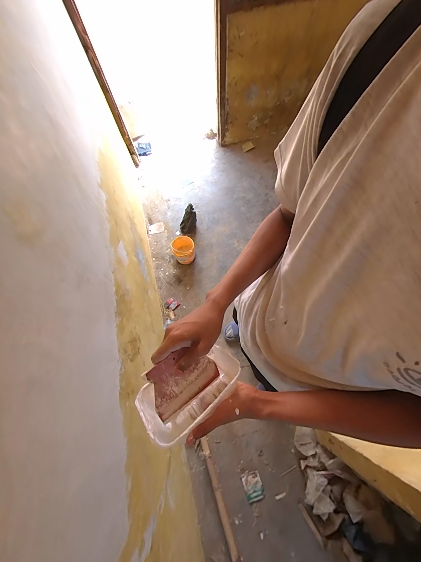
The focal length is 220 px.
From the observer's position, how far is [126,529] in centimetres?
52.6

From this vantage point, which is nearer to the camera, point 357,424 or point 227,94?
point 357,424

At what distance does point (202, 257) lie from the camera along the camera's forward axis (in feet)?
5.465

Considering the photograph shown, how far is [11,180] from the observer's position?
450 mm

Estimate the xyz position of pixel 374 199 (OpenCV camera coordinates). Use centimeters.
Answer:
(13.9, -6.9, 18.6)

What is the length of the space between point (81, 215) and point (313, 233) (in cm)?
72.2

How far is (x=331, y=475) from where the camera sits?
1.144 metres

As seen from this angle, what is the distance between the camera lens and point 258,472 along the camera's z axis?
1190mm

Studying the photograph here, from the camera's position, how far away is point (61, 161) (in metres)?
0.666

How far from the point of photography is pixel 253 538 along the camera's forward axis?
110.0 centimetres

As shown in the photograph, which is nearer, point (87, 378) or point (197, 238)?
point (87, 378)

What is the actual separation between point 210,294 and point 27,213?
1.422 ft

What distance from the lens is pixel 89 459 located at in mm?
459

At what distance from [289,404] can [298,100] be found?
2308 mm

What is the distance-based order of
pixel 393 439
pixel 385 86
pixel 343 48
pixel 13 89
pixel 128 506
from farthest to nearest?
pixel 128 506, pixel 13 89, pixel 393 439, pixel 343 48, pixel 385 86

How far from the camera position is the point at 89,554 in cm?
40.8

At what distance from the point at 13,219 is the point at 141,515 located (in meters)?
0.814

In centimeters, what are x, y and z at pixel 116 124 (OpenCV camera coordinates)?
(-66.9, -111.2, 156.9)

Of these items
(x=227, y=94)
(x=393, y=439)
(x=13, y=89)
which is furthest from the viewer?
(x=227, y=94)

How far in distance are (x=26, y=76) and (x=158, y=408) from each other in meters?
0.875

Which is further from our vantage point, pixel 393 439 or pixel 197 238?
pixel 197 238

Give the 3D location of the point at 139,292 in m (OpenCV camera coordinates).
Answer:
(-0.362, 0.059, 1.121)

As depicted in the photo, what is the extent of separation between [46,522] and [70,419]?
141 millimetres
